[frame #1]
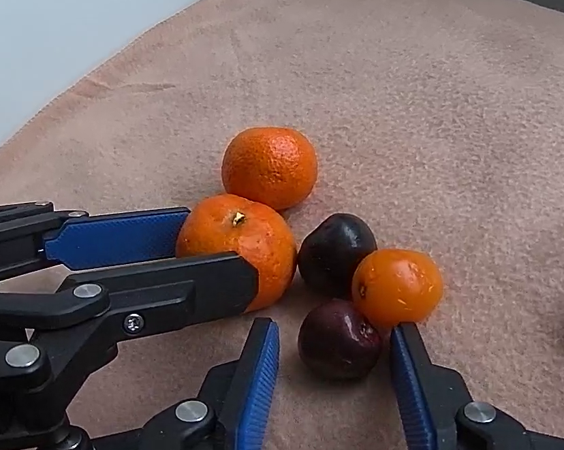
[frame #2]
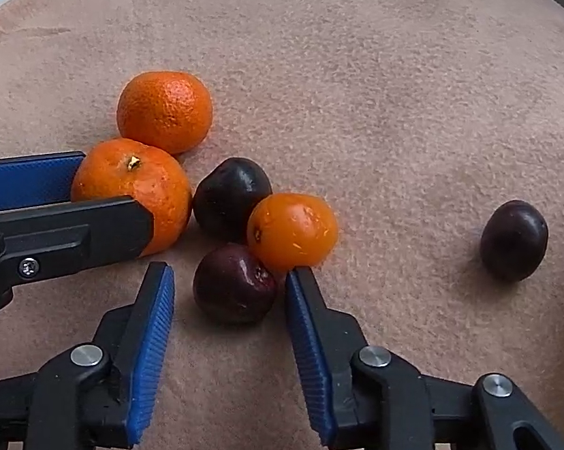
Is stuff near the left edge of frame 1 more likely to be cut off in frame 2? Yes.
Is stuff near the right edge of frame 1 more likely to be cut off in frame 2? No.
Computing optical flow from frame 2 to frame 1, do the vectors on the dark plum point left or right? Right.
